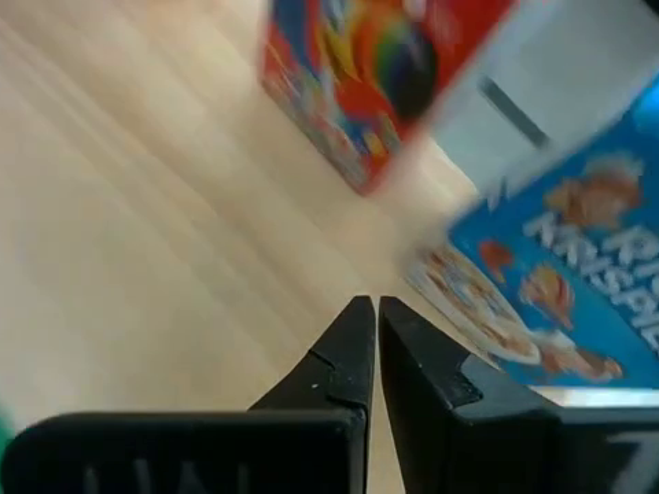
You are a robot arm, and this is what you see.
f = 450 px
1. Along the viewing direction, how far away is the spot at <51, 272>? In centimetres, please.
15.9 centimetres
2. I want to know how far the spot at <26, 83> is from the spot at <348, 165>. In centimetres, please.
13.0 centimetres
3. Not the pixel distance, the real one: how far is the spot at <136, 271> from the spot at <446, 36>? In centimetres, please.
12.9 centimetres
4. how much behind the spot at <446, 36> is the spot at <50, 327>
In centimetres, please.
4.1 centimetres
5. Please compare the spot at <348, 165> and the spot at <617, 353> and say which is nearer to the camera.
the spot at <617, 353>
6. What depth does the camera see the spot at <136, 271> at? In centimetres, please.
16.5 centimetres
